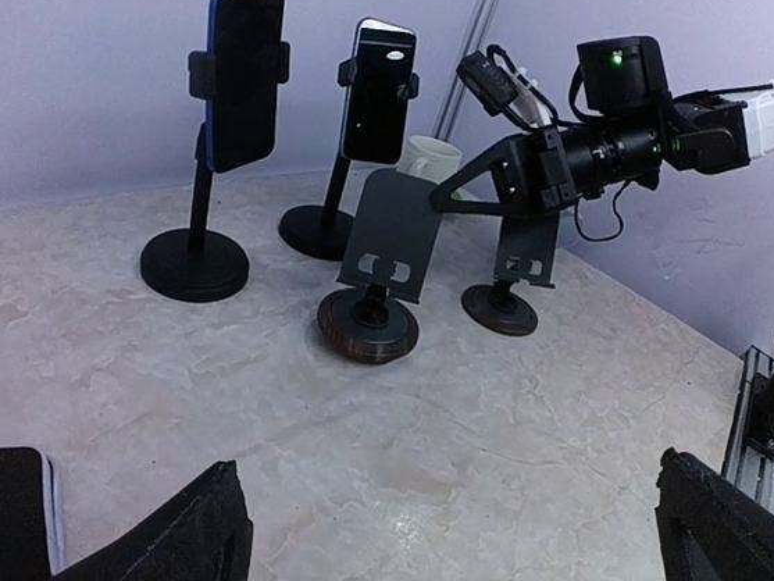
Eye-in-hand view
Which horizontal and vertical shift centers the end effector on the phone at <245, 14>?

Go 14.7 centimeters left and 10.4 centimeters up.

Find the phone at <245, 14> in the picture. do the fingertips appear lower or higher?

The fingertips are lower in the picture.

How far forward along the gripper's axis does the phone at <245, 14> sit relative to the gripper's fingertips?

Looks like 29.5 centimeters.

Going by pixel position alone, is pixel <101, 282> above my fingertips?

Yes.

